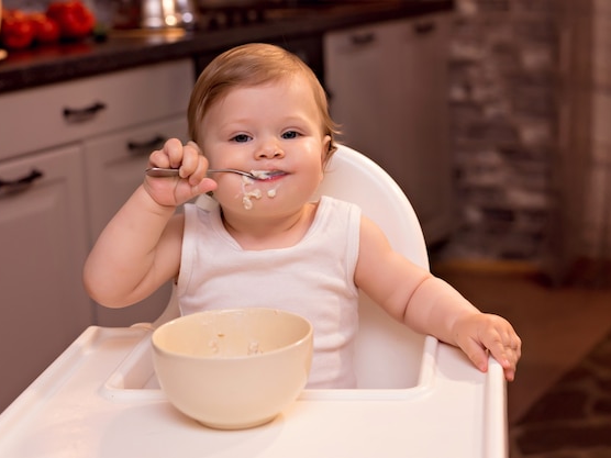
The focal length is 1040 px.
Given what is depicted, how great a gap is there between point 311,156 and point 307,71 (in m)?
0.13

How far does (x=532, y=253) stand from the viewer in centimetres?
394

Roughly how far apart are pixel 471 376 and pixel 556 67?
2.78 m

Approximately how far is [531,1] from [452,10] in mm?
295

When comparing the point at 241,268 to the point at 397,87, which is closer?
the point at 241,268

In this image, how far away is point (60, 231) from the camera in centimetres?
230

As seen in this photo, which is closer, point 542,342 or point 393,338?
point 393,338

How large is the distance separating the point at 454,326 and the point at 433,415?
0.22 metres

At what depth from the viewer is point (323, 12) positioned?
11.0 feet

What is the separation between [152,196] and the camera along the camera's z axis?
1169 mm

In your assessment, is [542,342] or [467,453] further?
[542,342]

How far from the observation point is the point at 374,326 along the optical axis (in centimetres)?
142

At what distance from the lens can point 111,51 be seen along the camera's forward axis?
2.40 meters

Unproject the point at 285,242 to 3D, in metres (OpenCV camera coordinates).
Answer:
(-0.03, 0.02, 1.35)

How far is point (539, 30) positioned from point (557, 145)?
1.39 feet

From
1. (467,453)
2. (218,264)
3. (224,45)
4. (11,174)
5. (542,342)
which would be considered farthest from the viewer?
(542,342)

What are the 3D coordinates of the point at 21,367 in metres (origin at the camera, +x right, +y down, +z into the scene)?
(-0.61, 0.30, 2.23)

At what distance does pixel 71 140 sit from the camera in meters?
2.31

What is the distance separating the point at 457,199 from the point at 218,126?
2.90 meters

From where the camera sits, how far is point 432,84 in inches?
151

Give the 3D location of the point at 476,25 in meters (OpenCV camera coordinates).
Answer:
(0.63, -0.75, 3.84)

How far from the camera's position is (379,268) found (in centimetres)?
133

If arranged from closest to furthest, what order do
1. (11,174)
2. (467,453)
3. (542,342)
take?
(467,453)
(11,174)
(542,342)
